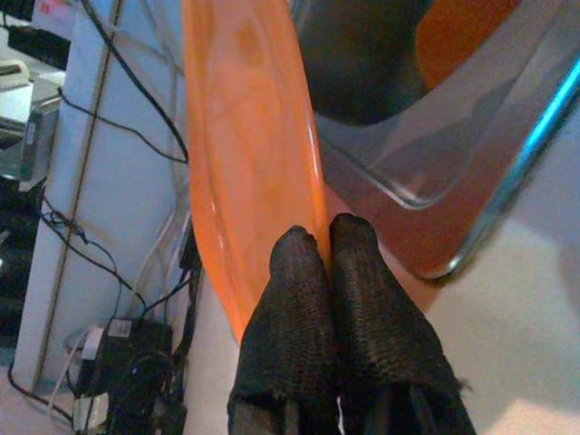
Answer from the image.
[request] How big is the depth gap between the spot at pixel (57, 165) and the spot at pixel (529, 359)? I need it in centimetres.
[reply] Around 40.4cm
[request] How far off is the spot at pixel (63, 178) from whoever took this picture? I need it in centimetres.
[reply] Around 51.4cm
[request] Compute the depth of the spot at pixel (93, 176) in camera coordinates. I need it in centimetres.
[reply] Around 52.8cm
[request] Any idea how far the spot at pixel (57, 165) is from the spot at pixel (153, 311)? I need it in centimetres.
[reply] Around 28.5cm
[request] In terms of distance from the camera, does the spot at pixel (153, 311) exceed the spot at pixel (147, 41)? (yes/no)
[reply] Yes
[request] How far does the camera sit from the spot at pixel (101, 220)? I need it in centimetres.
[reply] Around 56.2cm
